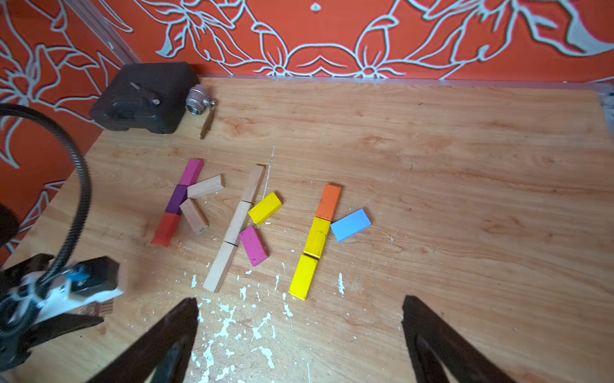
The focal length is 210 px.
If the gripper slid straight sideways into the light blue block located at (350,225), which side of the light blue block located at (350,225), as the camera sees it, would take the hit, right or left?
left

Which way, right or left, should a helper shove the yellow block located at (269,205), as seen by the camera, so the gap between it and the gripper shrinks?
right

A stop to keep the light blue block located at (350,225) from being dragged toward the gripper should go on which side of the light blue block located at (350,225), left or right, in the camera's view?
left

